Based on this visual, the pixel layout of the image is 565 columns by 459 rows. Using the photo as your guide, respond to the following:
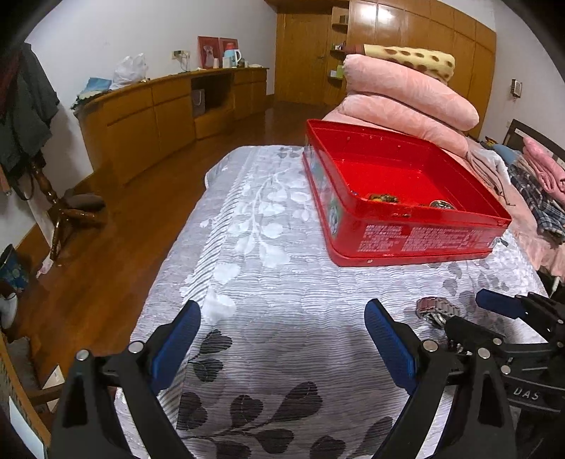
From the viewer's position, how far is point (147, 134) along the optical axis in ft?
3.565

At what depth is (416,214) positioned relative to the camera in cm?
13.9

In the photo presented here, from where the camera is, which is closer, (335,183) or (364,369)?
(364,369)

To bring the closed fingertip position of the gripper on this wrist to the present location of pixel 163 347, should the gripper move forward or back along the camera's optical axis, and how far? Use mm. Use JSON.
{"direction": "back", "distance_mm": 63}

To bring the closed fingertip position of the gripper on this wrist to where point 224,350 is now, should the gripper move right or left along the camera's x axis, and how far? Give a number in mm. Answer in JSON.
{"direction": "left", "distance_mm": 37}

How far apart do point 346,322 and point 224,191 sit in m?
0.196

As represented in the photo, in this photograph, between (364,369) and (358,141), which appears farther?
(358,141)

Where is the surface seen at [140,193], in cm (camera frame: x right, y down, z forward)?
(-90.1, -29.9, 113.3)

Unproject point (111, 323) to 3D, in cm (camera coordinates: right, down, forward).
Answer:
(-64.7, 31.2, 58.6)

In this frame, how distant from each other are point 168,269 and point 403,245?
20.1 centimetres

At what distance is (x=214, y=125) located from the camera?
1634mm

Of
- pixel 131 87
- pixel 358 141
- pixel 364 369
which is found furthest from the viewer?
pixel 131 87

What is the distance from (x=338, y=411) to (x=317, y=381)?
0.98 inches

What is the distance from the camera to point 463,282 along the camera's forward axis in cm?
16.8

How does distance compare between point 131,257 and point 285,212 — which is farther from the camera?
point 131,257

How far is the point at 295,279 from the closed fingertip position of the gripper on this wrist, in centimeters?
4.0

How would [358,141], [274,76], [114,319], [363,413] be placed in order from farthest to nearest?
[274,76] → [114,319] → [358,141] → [363,413]

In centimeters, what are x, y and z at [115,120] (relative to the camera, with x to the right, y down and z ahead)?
(-96.2, -69.1, 82.3)

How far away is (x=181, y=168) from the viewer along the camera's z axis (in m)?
1.299

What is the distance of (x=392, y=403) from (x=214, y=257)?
0.581 feet

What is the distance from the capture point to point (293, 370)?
4.65 inches

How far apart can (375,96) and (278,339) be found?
959mm

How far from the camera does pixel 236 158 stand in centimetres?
32.3

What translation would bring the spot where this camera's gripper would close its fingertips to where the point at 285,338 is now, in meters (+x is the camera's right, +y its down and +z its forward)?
(0.002, 0.030, 0.004)

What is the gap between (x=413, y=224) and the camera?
146 mm

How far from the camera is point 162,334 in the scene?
7.5 cm

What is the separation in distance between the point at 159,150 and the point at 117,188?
394mm
